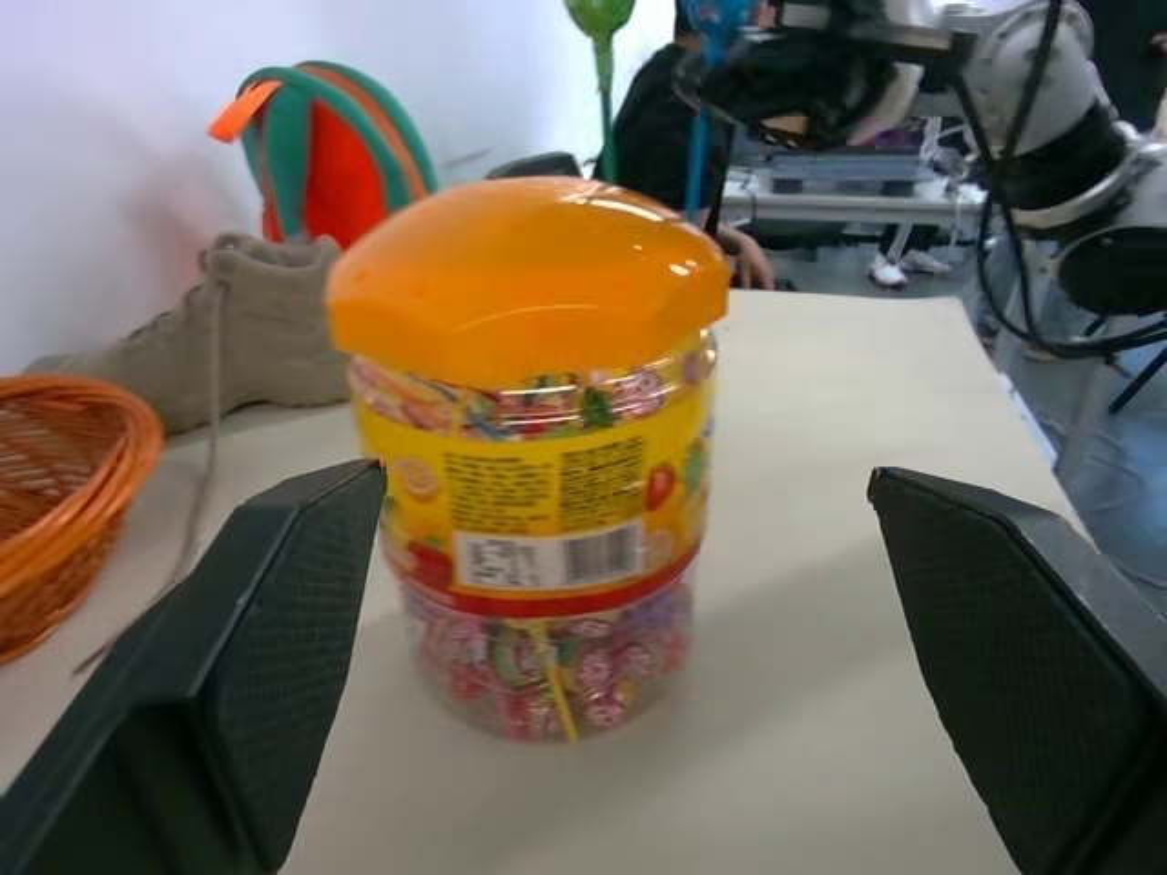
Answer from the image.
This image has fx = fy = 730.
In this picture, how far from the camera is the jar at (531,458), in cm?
22.3 centimetres
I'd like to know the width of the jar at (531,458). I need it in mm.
124 millimetres
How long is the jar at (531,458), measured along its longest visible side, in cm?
21.4 centimetres
